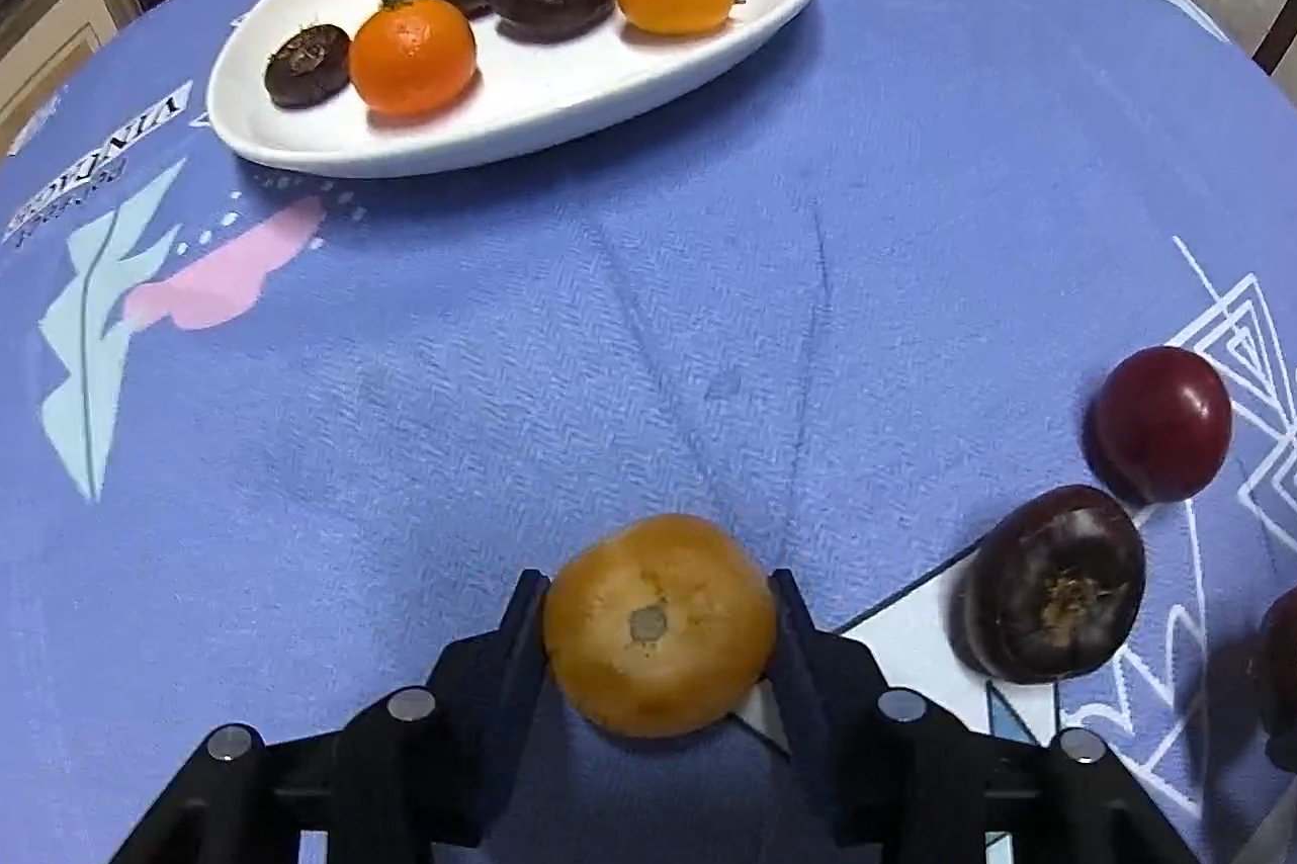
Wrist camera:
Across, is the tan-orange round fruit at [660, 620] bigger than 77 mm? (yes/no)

no

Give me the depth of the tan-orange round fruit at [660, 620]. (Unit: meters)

0.102 m

